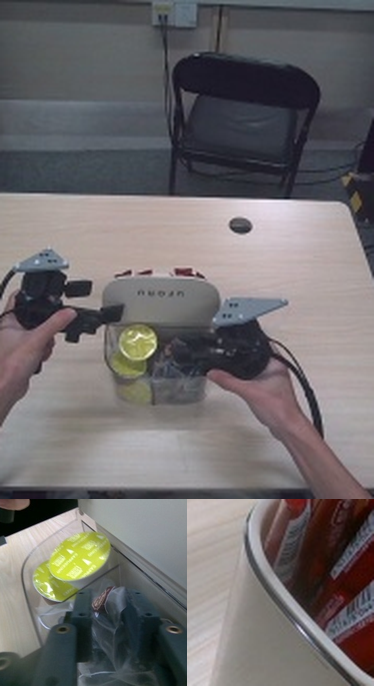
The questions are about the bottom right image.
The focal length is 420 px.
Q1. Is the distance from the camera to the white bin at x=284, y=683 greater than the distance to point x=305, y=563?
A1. no

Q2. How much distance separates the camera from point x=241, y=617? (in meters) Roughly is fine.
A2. 0.14

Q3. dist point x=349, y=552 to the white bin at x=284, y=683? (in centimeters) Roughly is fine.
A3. 5

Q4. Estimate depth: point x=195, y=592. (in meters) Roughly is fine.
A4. 0.28

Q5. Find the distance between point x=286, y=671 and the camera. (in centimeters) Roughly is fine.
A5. 13

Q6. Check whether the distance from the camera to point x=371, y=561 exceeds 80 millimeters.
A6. yes

